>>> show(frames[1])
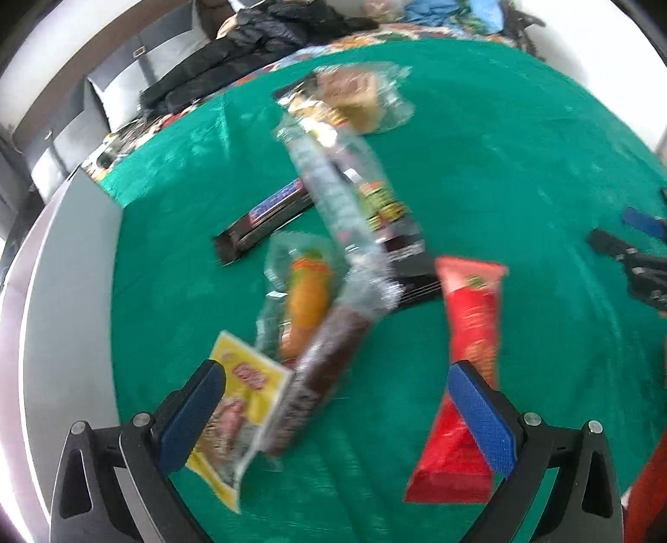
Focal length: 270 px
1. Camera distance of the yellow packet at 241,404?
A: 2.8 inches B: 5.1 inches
B
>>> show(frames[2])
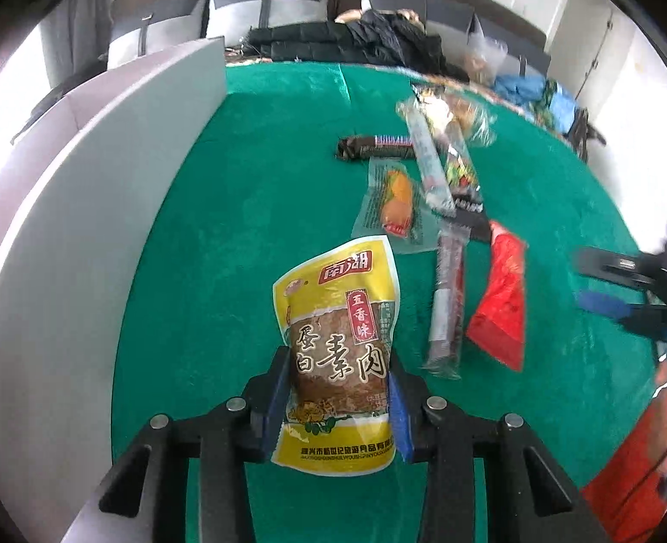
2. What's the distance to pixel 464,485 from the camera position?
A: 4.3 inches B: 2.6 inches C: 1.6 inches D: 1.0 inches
C
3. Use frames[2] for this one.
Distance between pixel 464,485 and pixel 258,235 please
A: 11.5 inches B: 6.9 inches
B
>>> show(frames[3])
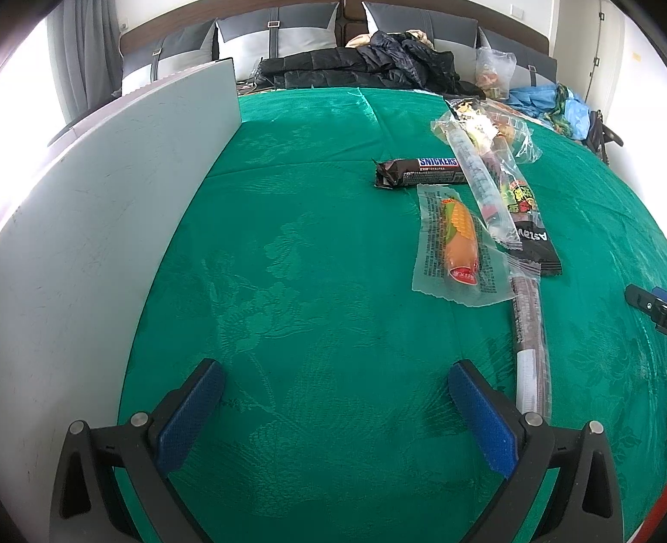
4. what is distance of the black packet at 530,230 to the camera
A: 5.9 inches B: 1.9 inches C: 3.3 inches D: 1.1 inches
A
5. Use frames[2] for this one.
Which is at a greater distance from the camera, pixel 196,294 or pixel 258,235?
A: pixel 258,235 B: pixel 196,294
A
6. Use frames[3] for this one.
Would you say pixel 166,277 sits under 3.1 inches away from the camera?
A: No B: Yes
A
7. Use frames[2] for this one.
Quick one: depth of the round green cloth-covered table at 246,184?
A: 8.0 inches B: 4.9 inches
A
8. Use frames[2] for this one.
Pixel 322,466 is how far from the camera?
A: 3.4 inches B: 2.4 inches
A
